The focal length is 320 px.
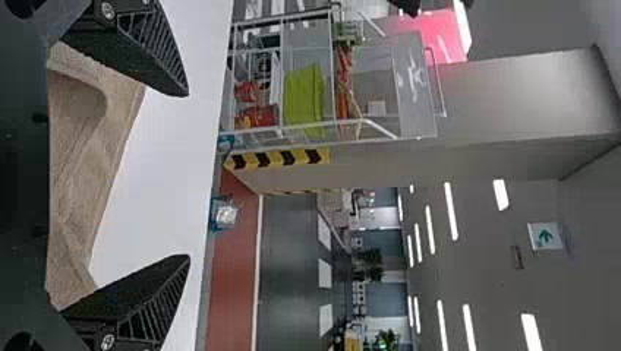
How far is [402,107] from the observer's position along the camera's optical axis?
5.924ft

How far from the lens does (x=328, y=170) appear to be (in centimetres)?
251.2

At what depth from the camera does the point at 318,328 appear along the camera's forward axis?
232.72 inches

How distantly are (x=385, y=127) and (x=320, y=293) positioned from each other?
5000 millimetres

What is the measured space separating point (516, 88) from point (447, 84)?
1.492 feet

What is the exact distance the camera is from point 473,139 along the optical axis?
83.31 inches

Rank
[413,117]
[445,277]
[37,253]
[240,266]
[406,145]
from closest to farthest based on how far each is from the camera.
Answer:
[37,253], [413,117], [406,145], [240,266], [445,277]

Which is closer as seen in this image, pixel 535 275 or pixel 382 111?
pixel 382 111

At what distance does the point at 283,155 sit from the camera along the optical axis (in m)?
2.361

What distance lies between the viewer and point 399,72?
186.4cm

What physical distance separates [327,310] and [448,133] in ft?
19.612

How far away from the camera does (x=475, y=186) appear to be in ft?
15.943

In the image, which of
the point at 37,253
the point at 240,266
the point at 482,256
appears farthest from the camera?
the point at 482,256

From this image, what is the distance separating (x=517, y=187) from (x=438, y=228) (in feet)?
14.034

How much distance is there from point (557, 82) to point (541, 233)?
50.71 inches

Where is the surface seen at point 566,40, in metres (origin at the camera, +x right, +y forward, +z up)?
(2.054, 2.581, 1.100)

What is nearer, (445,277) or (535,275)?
(535,275)

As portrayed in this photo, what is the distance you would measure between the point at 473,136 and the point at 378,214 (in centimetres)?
1005.6

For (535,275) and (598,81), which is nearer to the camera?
(598,81)

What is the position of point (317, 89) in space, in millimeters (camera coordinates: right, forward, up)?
(9, 1662, 441)

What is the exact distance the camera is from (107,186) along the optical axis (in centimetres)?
29.8

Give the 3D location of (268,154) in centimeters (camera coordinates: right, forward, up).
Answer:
(-34.8, 237.8, 14.9)

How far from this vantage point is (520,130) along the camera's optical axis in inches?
81.88
